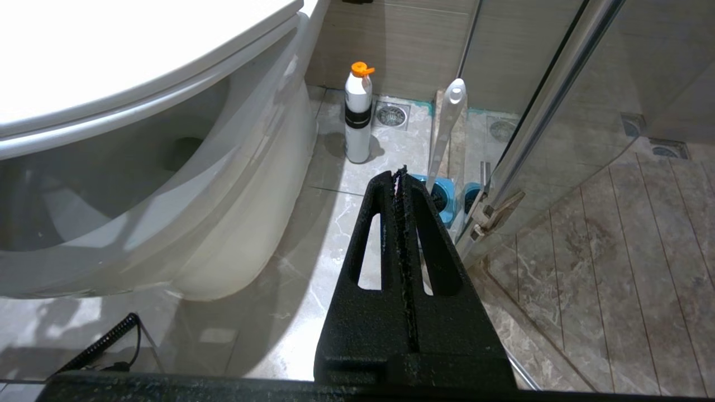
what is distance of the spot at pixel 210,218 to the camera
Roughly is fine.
45 centimeters

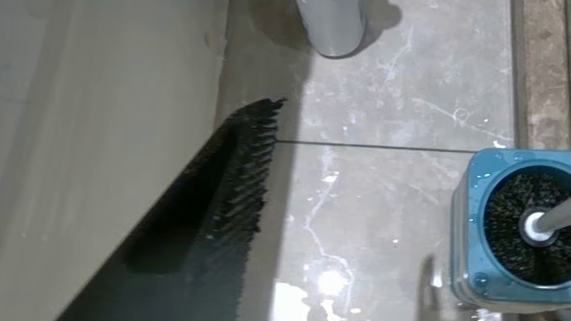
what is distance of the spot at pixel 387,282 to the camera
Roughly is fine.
51 centimeters

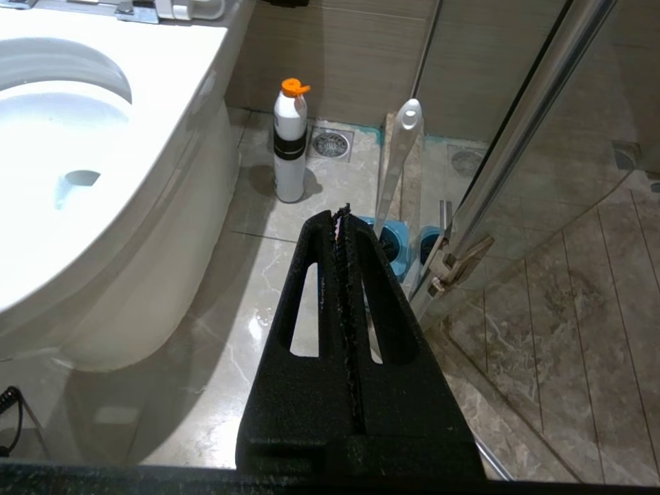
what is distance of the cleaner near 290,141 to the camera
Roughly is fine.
79 centimeters

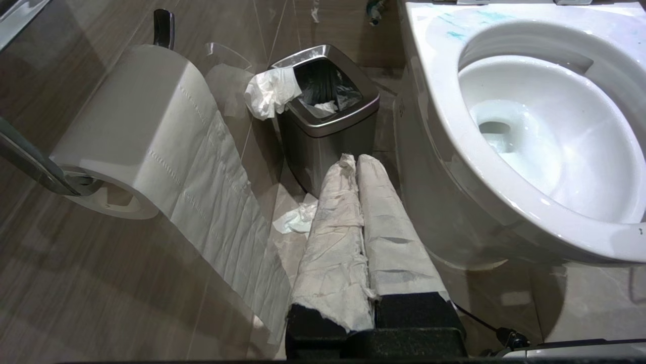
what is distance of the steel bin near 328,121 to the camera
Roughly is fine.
63 centimeters

